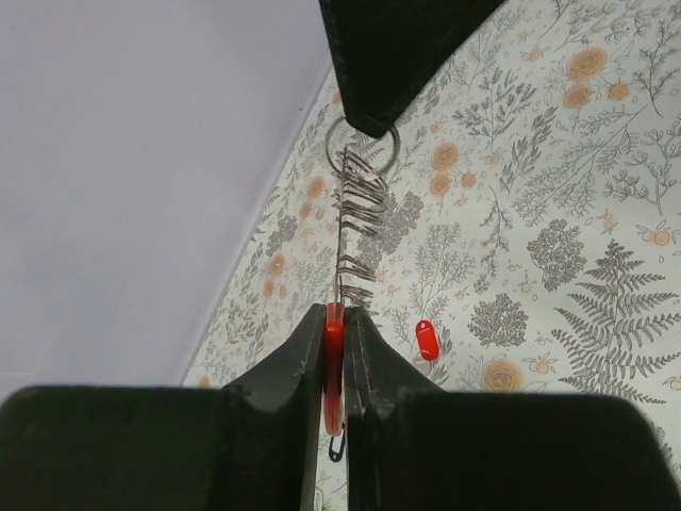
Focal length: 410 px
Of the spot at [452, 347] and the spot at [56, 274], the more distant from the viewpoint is the spot at [56, 274].
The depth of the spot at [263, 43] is seventy-one centimetres.
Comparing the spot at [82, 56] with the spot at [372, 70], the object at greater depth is the spot at [82, 56].
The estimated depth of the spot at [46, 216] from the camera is fifty-eight centimetres.
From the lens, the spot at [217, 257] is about seventy-eight centimetres away.
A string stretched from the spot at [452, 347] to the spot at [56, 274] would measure fifty-eight centimetres.
